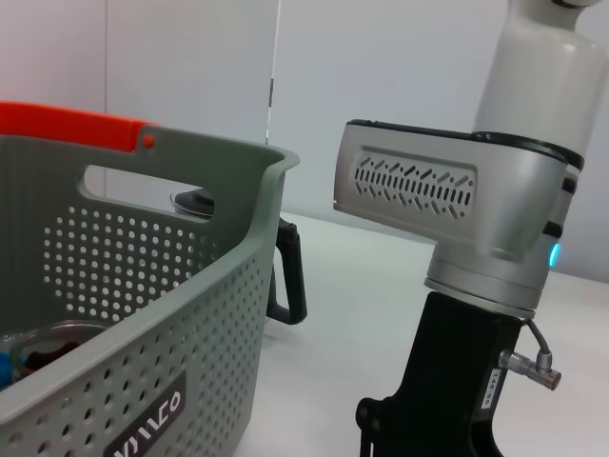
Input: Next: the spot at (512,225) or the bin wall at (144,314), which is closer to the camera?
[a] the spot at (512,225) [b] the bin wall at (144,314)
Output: b
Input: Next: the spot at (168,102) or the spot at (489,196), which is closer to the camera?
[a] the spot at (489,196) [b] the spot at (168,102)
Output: a
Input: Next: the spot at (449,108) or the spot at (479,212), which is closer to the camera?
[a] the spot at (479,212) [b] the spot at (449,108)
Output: a
